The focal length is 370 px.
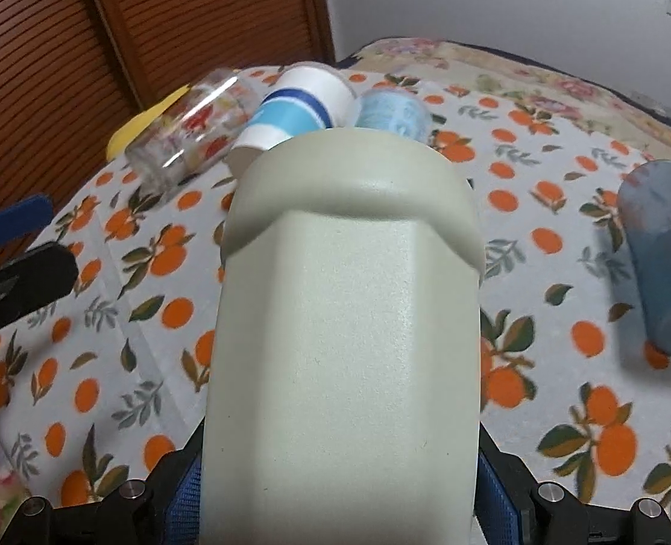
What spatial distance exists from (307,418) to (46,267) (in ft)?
0.304

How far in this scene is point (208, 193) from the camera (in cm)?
26.7

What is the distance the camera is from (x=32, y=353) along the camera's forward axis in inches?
7.80

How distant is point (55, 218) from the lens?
29.7 centimetres

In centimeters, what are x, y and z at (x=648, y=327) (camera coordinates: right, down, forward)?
(16.2, 2.2, 14.0)

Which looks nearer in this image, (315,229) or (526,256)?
(315,229)

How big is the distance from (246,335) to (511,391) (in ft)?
0.416

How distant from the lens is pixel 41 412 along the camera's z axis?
16.9cm

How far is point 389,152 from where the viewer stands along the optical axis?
9.4 cm

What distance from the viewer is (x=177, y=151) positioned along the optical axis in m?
0.252

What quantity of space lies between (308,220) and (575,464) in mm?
151

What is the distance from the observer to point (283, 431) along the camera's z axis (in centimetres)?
6.8

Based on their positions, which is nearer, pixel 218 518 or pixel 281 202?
pixel 218 518

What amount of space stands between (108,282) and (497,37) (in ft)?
7.152

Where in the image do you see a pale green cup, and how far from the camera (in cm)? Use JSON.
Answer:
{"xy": [345, 377], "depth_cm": 7.2}

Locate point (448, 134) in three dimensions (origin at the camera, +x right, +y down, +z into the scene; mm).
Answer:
(90, -114, 277)

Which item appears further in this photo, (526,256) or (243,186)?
(526,256)

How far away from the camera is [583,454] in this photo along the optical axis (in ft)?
0.406
